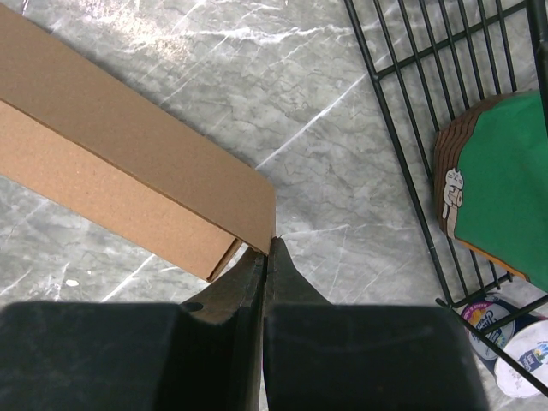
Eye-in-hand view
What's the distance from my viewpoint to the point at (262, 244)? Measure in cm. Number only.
13.0
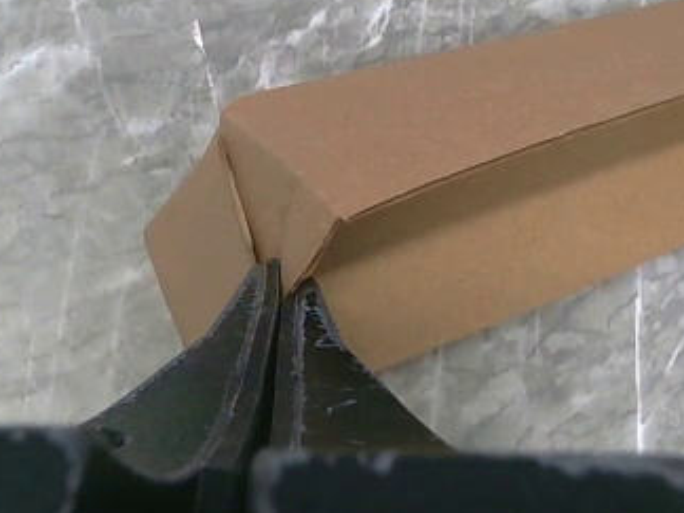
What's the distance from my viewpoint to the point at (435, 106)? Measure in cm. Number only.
15.7
